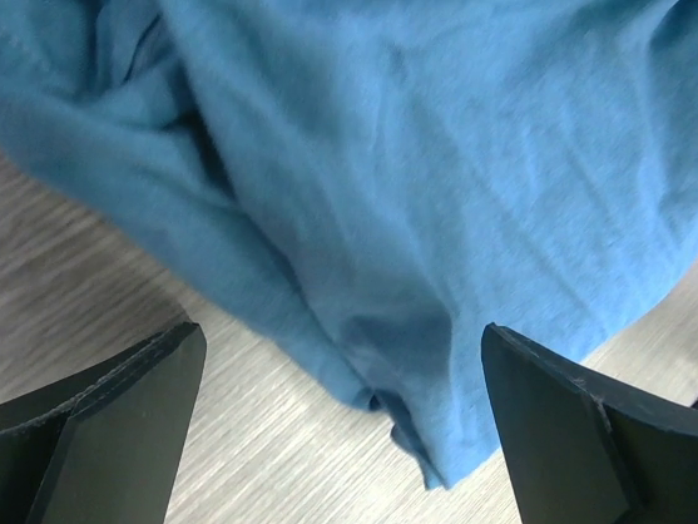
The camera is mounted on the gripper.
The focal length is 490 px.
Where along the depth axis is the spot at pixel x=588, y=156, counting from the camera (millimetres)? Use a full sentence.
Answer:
In this image, the depth of the spot at pixel x=588, y=156 is roughly 162 mm.
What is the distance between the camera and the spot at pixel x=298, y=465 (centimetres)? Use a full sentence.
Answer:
Seen from the camera, the spot at pixel x=298, y=465 lies at a depth of 19.7 cm.
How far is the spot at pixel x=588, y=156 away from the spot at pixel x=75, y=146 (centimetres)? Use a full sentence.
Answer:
The spot at pixel x=75, y=146 lies at a distance from the spot at pixel x=588, y=156 of about 14.9 cm.
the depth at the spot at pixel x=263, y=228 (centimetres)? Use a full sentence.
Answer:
Relative to the camera, the spot at pixel x=263, y=228 sits at a depth of 12.6 cm.
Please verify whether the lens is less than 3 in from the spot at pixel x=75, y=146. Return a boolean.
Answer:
false
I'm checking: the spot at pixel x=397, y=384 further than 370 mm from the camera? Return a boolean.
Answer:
false
